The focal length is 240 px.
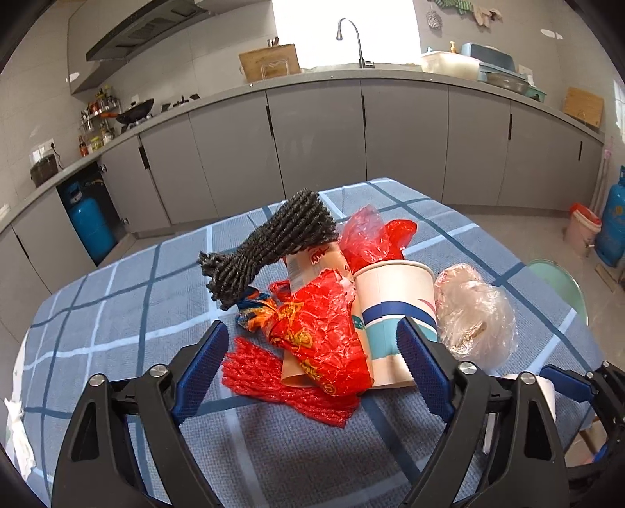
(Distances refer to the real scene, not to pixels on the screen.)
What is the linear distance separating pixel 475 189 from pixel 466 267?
125.2cm

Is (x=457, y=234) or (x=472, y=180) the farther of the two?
(x=472, y=180)

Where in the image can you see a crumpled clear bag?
(477, 321)

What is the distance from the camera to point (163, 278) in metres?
0.304

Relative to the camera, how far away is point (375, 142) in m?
1.004

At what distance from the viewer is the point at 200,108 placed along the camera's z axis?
0.938 meters

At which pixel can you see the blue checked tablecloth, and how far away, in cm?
(117, 313), 25.9 cm

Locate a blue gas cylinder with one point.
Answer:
(90, 227)

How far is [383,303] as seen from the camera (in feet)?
0.514

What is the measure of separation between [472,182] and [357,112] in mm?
719

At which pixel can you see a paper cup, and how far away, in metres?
(395, 313), 0.150 metres

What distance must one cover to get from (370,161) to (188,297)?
1.045 m

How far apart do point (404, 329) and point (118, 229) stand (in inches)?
79.19

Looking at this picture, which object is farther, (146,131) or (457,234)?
(146,131)

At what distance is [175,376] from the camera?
0.221ft

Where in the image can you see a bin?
(582, 231)

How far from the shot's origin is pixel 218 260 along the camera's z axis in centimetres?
18.2

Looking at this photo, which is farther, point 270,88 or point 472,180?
point 472,180

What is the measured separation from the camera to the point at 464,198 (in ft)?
3.664

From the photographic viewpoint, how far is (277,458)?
12.7 centimetres

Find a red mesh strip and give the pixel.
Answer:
(281, 387)

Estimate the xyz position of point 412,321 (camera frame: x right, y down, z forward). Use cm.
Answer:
(4.8, 3.0, 10.2)

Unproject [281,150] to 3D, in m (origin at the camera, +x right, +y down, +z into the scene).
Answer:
(-0.132, -0.509, 1.073)
